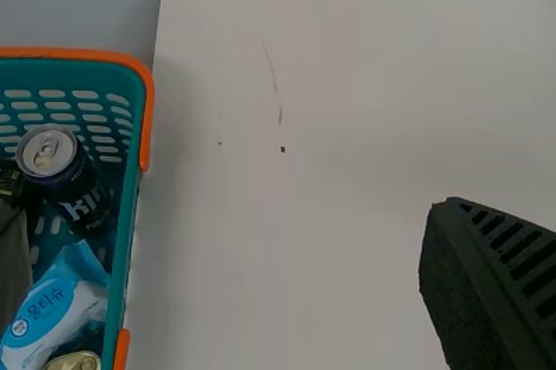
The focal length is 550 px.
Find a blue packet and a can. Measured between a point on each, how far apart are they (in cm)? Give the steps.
Blue packet: pixel (62, 310), depth ~ 51.7 cm
Can: pixel (53, 159), depth ~ 48.4 cm
Offset in the image plane ~ 14.3 cm
Depth offset = 51.7 - 48.4 = 3.3 cm
Straight-line distance = sqrt(offset in the image plane**2 + depth offset**2) = sqrt(14.3**2 + 3.3**2) = 14.7 cm
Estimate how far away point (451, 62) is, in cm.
55.2
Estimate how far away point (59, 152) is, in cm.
48.8
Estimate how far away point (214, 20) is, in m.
0.575
